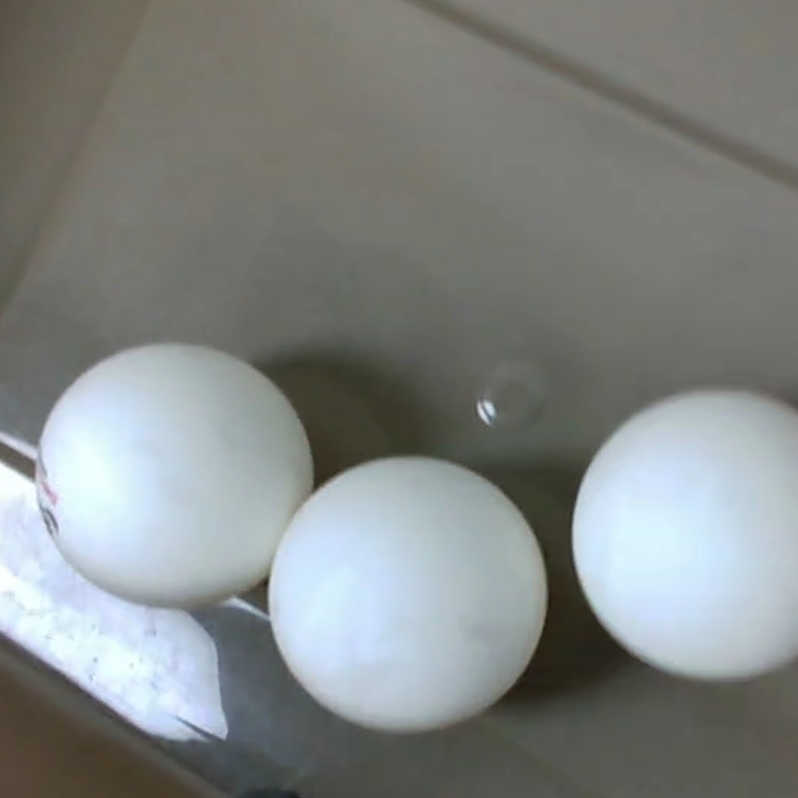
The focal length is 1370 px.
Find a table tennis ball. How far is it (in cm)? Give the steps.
Pixel: (718, 508)
Edge pixels: (719, 392), (719, 678)
Span in pixels = 678 − 392 = 286 px
Actual span ≈ 3.7 cm
Depth = focal length × actual span ÷ span in pixels = 1370 × 3.7 ÷ 286 = 17.7 cm
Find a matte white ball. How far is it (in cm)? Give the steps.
Pixel: (408, 574)
Edge pixels: (269, 594), (546, 594)
Span in pixels = 546 − 269 = 277 px
Actual span ≈ 3.8 cm
Depth = focal length × actual span ÷ span in pixels = 1370 × 3.8 ÷ 277 = 18.8 cm
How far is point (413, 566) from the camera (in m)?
0.182
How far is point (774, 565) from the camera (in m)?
0.170
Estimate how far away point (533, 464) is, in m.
0.215
